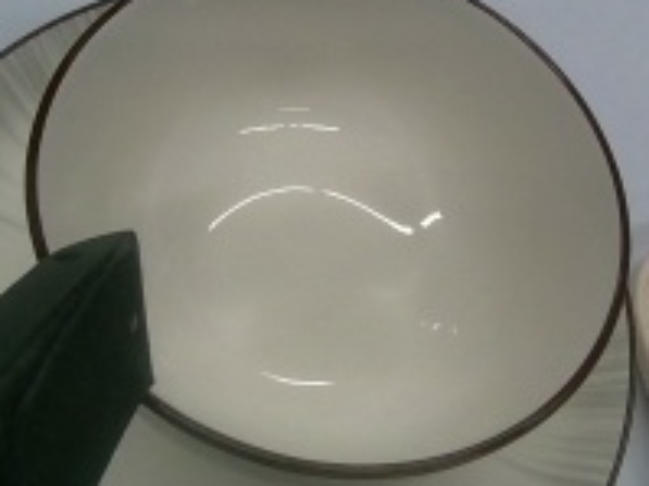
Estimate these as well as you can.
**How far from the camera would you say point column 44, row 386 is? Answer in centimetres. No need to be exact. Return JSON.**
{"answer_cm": 7}

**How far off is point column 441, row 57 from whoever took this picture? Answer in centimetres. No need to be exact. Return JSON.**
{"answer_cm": 17}

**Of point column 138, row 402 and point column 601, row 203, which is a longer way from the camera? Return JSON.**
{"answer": "point column 601, row 203"}

